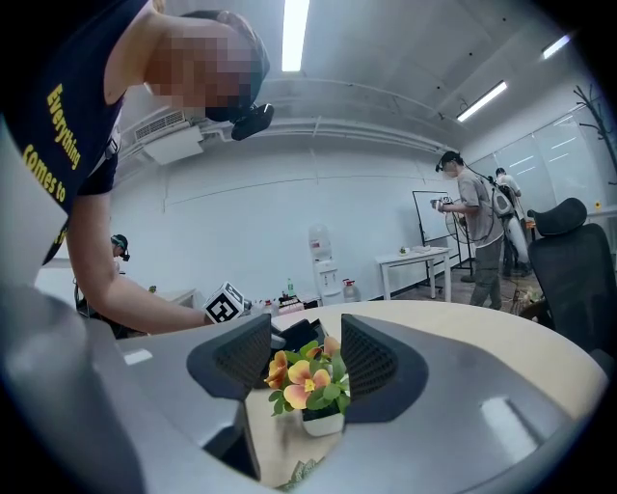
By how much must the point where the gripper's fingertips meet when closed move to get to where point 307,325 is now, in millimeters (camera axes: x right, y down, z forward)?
(5, 132, 200)

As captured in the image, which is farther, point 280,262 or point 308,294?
point 280,262

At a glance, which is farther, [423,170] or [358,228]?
[423,170]

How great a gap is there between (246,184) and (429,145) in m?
3.797

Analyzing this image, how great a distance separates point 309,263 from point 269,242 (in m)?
0.653

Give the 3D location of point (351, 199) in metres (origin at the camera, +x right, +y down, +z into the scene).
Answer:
(0.715, -0.743, 2.277)

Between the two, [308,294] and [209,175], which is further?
[209,175]

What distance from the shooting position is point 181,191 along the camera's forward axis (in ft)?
6.122

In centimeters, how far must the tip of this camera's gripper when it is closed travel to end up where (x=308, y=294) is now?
169.4

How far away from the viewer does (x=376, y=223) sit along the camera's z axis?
231.3 centimetres

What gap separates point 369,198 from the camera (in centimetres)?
233.8

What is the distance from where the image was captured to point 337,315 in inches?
21.97

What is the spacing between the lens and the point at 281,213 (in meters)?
2.084

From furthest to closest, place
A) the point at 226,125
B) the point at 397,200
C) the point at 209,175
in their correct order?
the point at 397,200 > the point at 209,175 > the point at 226,125

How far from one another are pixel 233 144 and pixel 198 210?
1.286m

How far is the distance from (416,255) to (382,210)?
110.1 cm

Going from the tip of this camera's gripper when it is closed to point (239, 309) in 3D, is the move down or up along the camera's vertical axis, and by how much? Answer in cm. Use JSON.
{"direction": "down", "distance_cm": 7.4}

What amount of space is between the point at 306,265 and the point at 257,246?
0.738m

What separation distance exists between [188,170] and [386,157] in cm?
370.8

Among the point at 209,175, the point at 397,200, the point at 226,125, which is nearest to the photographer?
the point at 226,125

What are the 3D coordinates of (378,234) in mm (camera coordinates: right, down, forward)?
(1186, -161, 2301)

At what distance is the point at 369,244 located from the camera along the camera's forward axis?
225.8cm

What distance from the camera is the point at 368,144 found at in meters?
2.473

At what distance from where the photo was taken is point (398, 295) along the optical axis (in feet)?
7.375

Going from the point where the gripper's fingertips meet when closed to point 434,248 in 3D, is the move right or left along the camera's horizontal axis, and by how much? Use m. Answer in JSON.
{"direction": "right", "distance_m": 1.714}

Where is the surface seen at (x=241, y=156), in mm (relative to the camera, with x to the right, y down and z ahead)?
(-1089, -1444, 2064)

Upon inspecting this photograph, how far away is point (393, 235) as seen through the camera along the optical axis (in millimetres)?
2352
